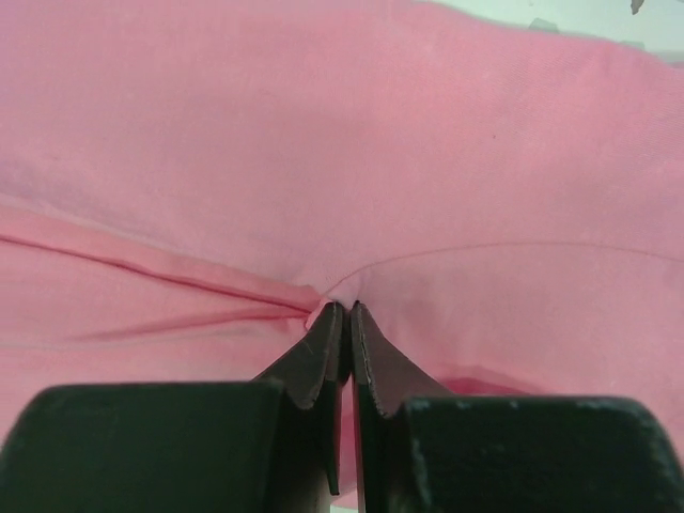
| the pink cloth at x=221, y=166 left-right offset relative to the gripper | Left by 5.2cm |
| forward reach from the fingertips to the pink cloth at x=221, y=166 | 5.9cm |
